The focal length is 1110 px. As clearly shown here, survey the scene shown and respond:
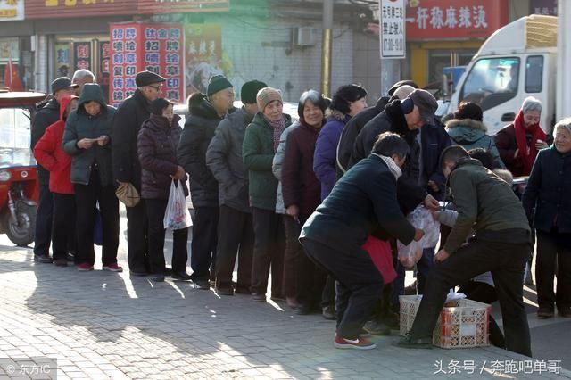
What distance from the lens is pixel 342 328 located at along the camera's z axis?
747cm

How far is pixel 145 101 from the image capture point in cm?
1083

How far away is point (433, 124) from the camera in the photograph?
28.2ft

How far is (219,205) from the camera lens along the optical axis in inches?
400

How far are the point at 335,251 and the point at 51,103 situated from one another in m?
5.38

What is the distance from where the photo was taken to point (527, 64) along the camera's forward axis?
16.7 meters

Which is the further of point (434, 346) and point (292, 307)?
point (292, 307)

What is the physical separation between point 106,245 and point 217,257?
1.75 meters

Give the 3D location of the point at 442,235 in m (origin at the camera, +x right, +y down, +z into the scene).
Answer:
(1.35, 0.39, 9.50)

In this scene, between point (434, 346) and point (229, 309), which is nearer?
point (434, 346)

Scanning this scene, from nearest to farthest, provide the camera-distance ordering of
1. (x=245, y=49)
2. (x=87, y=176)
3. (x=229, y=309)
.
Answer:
(x=229, y=309)
(x=87, y=176)
(x=245, y=49)

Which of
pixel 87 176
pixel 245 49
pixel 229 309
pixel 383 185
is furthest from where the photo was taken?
pixel 245 49

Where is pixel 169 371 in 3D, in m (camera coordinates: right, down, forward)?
(-0.72, 1.13, 6.88)

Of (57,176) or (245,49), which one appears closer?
(57,176)

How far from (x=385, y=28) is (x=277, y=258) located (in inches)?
275

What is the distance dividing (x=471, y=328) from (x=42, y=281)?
4.55 metres

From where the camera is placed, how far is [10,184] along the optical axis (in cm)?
1320

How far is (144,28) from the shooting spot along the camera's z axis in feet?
86.2

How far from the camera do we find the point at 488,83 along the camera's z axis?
688 inches

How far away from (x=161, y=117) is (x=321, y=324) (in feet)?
9.57

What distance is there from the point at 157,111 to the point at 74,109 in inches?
49.5

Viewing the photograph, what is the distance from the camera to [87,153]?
11.0 meters

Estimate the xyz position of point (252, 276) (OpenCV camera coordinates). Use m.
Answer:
(-0.28, 0.76, 9.66)
